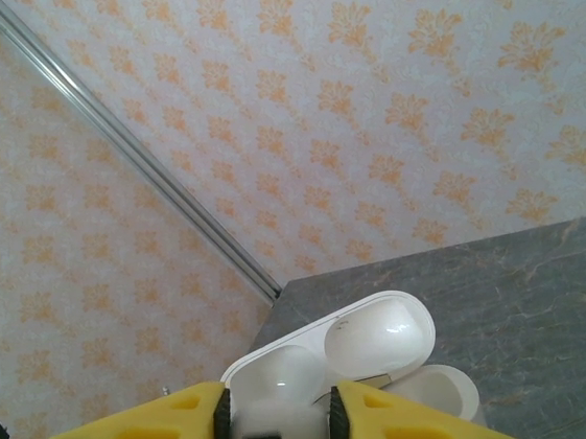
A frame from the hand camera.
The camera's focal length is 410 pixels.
**Question:** Left/right offset of the white earbud seen at (277, 434) with respect to the end effector?
**Answer:** Approximately 0.001 metres left.

